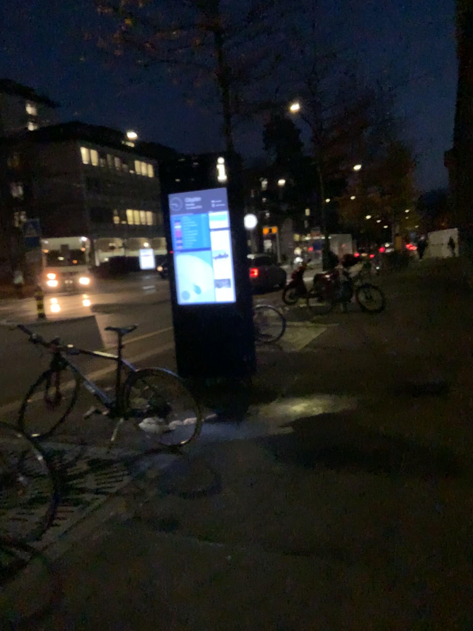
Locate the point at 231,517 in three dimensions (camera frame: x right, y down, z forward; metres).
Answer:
(-0.02, 1.17, 2.96)

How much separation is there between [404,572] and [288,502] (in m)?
0.84

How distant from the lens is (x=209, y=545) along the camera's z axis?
2695 mm

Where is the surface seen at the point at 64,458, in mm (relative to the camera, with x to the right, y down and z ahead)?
(-1267, 1108, 3908)

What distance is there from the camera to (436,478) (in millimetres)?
3342

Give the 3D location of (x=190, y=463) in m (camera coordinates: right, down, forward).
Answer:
(-0.33, 1.10, 3.76)

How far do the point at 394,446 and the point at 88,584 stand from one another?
7.78ft

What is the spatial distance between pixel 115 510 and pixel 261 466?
3.42 ft

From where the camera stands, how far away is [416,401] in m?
4.88

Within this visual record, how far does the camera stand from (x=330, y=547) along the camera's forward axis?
2.62m

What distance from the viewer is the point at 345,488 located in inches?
128

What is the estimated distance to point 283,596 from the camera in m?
2.27

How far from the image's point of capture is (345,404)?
4.95 metres

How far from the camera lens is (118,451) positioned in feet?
13.2

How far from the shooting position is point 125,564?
101 inches
